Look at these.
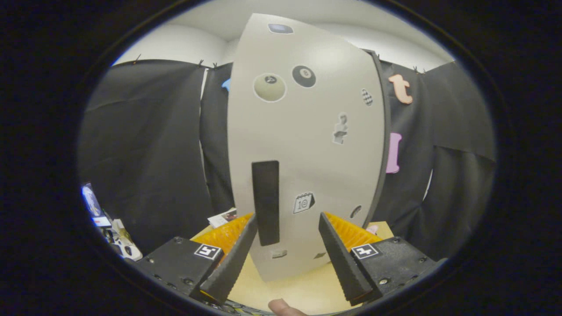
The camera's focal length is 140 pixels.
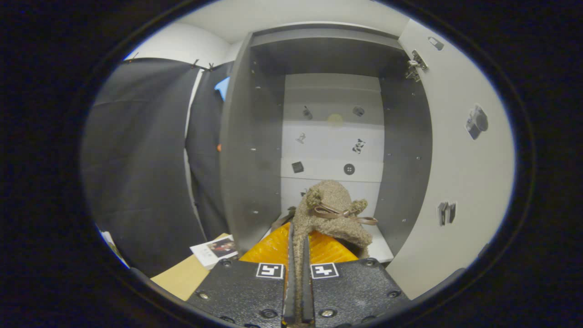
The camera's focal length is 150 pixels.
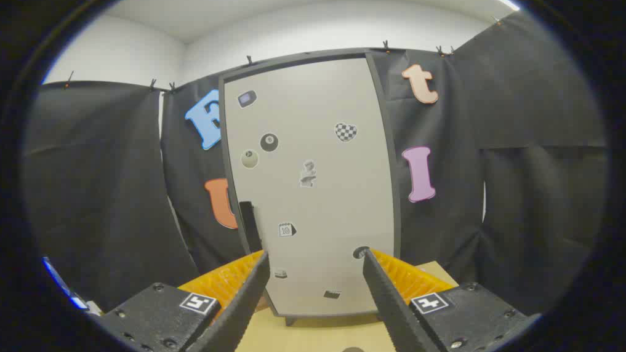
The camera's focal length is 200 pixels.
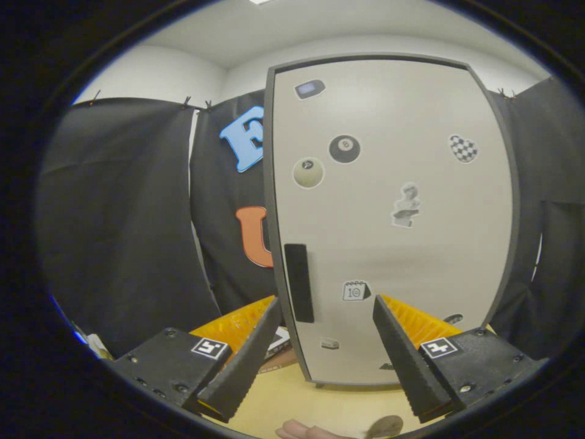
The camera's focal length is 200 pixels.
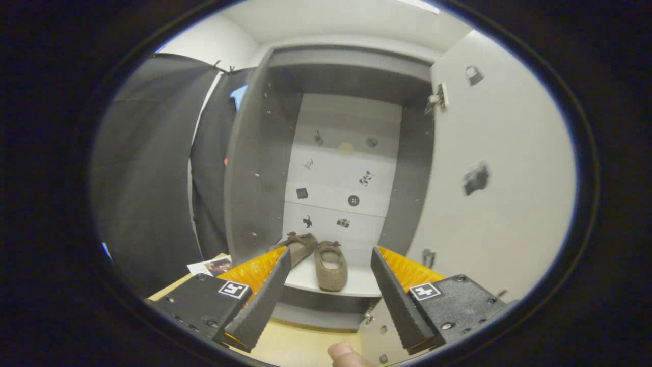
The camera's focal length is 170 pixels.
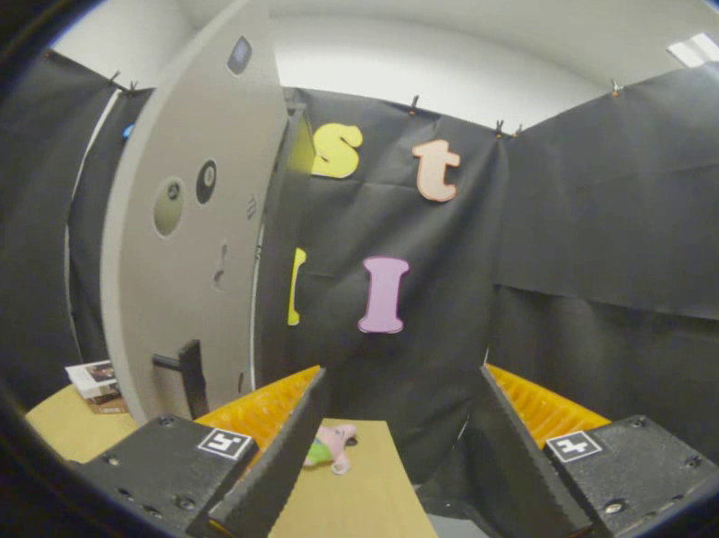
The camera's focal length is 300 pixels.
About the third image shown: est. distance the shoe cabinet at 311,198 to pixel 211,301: 37.3 centimetres.
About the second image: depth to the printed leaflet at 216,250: 49.7 centimetres.
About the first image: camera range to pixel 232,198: 105.0 centimetres.
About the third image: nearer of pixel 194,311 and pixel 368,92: Pixel 194,311.
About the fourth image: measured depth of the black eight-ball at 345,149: 24.7 centimetres.
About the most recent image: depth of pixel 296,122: 49.7 centimetres.
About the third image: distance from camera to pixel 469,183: 90.5 centimetres.
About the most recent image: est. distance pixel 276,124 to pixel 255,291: 34.2 centimetres.
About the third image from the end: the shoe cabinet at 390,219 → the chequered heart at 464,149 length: 16.1 centimetres.
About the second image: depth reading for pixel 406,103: 25.7 centimetres.
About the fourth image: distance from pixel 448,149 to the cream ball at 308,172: 20.0 centimetres.
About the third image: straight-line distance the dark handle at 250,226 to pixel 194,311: 38.6 centimetres.
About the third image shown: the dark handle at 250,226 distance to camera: 42.4 centimetres.
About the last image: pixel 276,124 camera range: 45.5 centimetres.
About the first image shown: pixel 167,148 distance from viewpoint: 75.4 centimetres.
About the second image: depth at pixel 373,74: 37.6 centimetres.
